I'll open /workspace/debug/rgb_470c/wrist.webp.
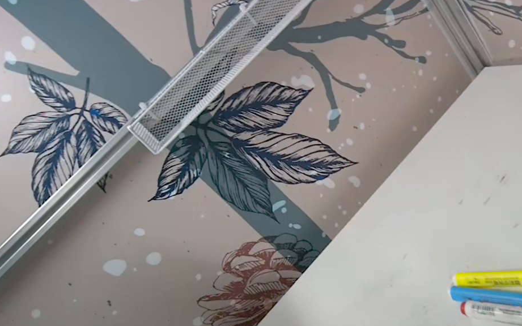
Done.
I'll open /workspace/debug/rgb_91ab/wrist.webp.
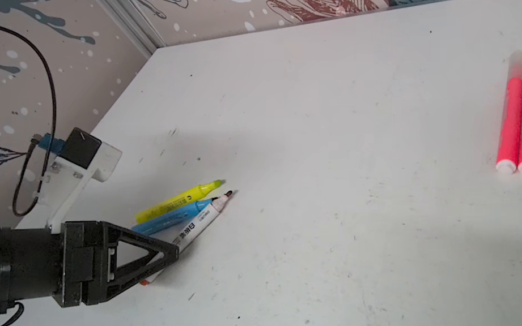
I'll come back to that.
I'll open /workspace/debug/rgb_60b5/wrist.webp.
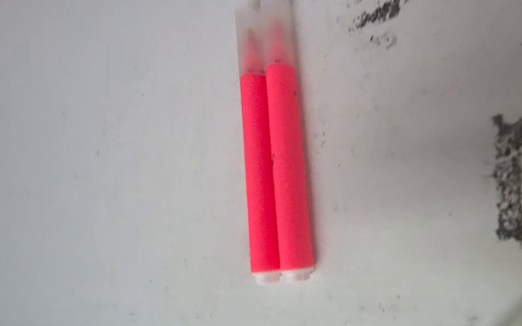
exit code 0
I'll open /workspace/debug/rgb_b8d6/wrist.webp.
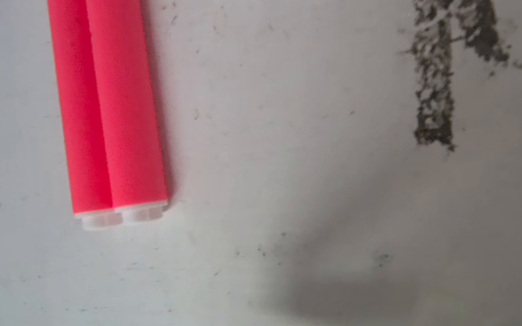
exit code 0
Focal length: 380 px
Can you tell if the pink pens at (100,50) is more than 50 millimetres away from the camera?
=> yes
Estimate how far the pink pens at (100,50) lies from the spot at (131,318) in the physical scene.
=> 83 millimetres
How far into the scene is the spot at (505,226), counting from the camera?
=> 85 millimetres
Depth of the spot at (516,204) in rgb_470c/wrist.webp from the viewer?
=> 409 millimetres
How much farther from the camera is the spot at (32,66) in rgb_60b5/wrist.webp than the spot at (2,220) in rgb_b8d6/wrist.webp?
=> 193 millimetres
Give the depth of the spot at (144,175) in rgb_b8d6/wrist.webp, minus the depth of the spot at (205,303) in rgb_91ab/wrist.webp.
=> -261 millimetres
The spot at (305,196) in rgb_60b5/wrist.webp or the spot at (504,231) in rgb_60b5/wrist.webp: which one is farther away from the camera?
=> the spot at (305,196) in rgb_60b5/wrist.webp
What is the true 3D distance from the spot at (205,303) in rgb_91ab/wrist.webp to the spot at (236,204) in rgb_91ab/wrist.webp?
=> 108 millimetres
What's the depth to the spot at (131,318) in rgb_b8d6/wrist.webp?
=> 142 millimetres
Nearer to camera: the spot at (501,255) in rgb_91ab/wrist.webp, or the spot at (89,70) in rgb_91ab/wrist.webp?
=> the spot at (501,255) in rgb_91ab/wrist.webp
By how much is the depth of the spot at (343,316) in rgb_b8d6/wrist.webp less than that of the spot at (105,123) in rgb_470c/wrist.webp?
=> 568 millimetres
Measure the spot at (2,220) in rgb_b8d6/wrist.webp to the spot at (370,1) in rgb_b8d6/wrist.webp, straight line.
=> 160 millimetres
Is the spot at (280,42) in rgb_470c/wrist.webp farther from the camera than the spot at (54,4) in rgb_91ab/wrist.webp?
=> no
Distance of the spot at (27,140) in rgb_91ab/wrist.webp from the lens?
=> 771 millimetres
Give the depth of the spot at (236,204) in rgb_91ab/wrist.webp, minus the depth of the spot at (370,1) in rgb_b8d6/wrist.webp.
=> 345 millimetres
